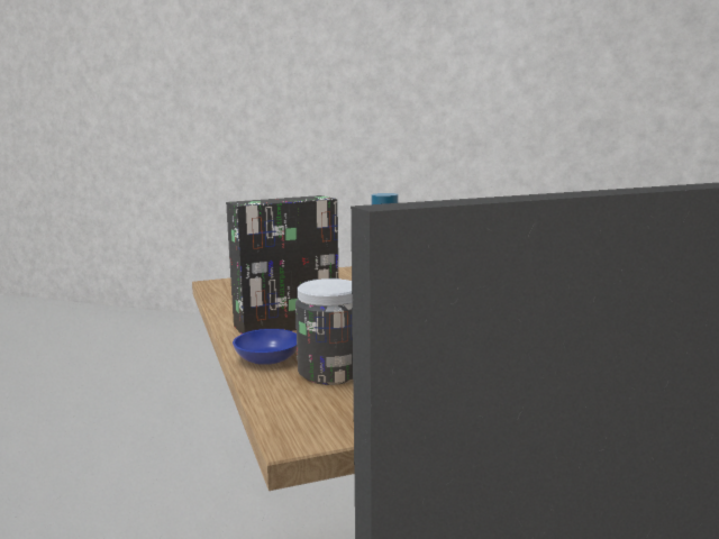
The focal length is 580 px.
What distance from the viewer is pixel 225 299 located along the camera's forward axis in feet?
3.545

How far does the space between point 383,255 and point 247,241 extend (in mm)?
641

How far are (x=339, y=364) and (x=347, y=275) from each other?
0.566 m

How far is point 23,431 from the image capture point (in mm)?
2427

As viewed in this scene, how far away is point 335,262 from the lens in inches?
35.93

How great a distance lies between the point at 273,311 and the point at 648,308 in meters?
0.660

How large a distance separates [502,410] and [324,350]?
0.446 m

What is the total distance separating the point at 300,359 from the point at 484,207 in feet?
1.688

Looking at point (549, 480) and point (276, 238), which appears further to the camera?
point (276, 238)

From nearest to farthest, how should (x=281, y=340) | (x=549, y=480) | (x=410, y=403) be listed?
(x=410, y=403)
(x=549, y=480)
(x=281, y=340)

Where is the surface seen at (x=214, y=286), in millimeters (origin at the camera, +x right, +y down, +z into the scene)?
(-298, 36, 1170)

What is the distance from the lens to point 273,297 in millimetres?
876

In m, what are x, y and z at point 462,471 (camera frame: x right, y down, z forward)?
(0.045, 0.088, 0.259)

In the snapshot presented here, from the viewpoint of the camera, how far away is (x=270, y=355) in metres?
0.742

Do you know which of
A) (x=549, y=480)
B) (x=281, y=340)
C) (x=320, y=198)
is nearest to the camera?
(x=549, y=480)

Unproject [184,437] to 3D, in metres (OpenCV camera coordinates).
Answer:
(-0.734, 0.706, 2.397)

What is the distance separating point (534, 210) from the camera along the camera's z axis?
24.4cm

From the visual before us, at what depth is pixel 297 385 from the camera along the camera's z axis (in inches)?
27.78

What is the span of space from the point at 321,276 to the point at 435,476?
0.664m

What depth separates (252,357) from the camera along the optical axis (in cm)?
74.5

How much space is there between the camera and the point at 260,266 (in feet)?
2.810

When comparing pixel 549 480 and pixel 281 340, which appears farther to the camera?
pixel 281 340
